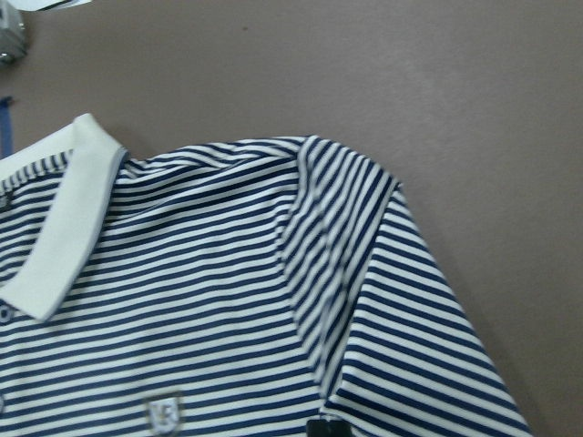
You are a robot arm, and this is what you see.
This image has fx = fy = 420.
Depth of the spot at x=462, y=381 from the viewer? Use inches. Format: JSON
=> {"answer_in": 6.5}
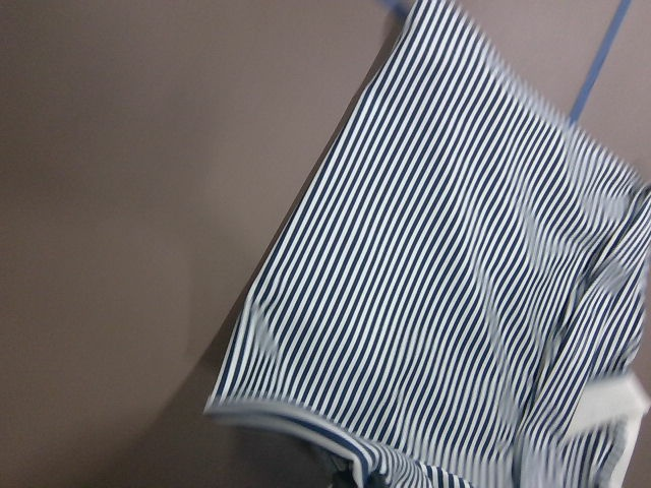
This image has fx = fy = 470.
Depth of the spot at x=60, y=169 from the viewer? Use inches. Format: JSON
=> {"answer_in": 11.1}
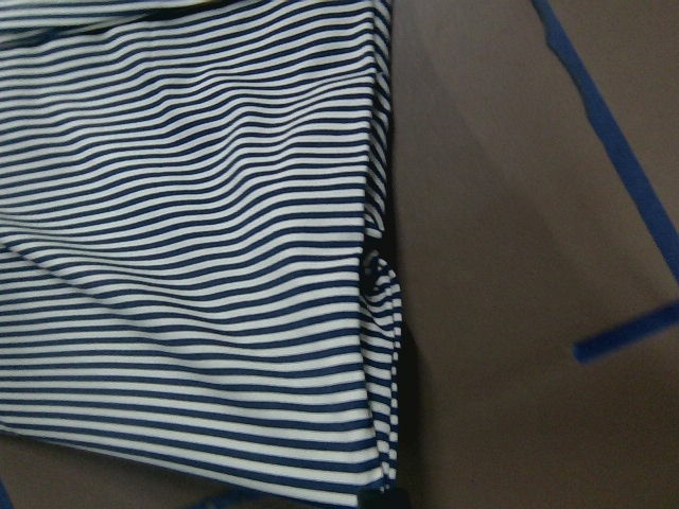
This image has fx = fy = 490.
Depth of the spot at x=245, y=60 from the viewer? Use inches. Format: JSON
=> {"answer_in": 10.8}
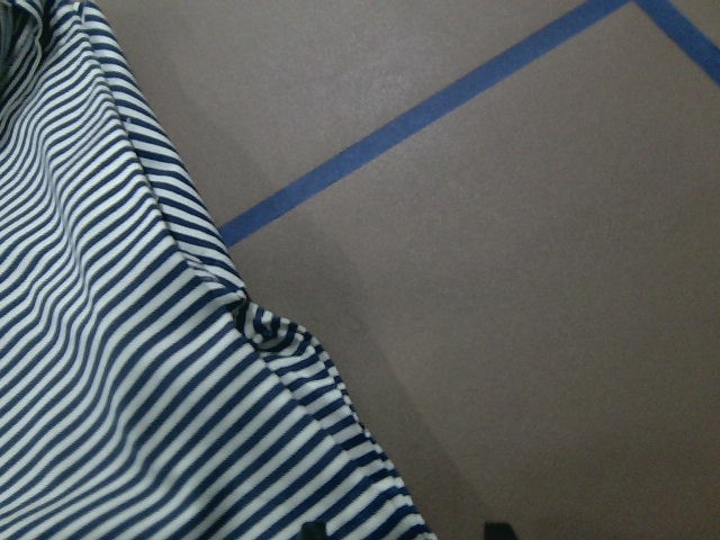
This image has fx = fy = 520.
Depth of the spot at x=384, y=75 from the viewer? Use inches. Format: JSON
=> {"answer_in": 8.3}
